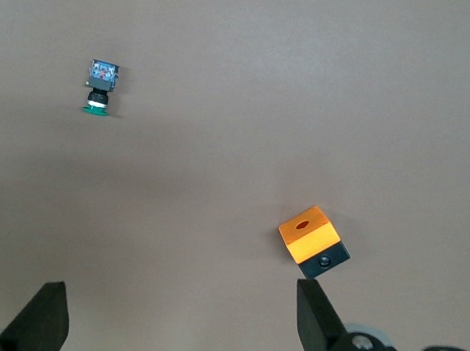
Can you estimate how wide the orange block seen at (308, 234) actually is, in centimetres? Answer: It's about 7.2cm across.
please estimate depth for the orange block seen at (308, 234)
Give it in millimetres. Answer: About 560mm.
